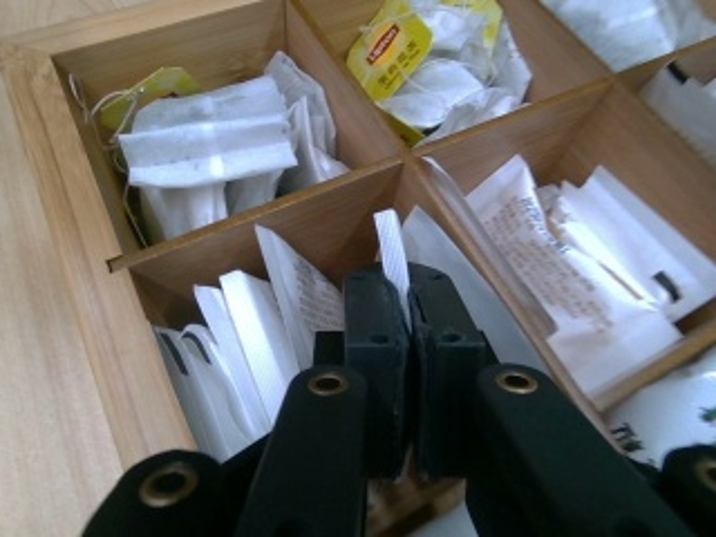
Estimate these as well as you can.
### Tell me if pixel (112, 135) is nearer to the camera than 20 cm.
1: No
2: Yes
2

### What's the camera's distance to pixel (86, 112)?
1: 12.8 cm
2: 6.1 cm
1

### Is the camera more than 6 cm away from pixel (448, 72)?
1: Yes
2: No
1

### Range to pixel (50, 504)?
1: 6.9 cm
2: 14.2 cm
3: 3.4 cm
2

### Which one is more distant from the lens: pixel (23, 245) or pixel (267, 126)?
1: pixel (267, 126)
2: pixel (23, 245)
2

